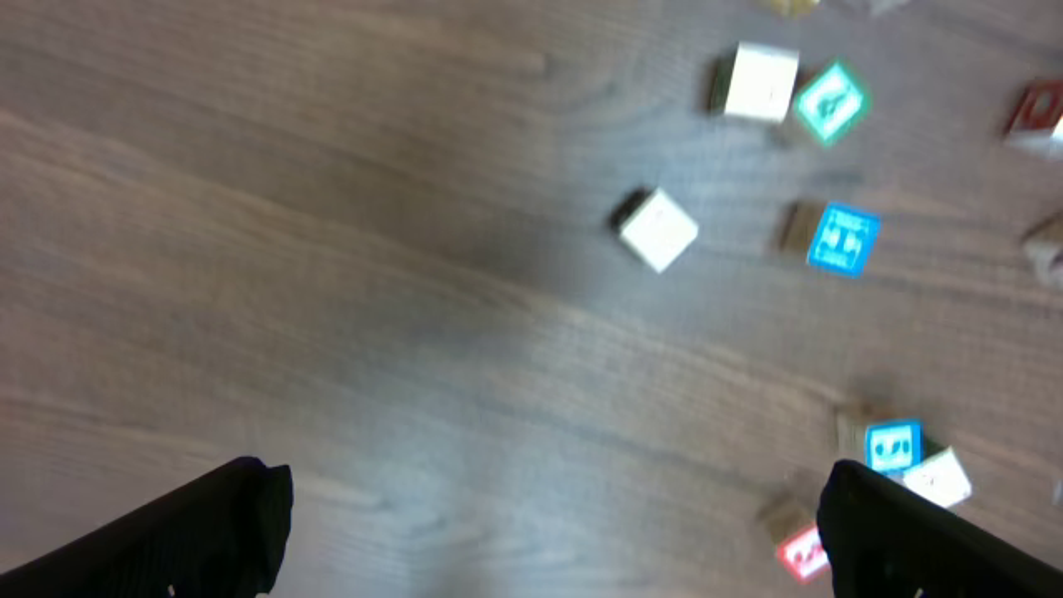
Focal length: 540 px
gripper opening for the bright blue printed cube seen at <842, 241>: 3.0 cm
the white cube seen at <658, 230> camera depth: 27.6 cm
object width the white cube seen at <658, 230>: 3.2 cm
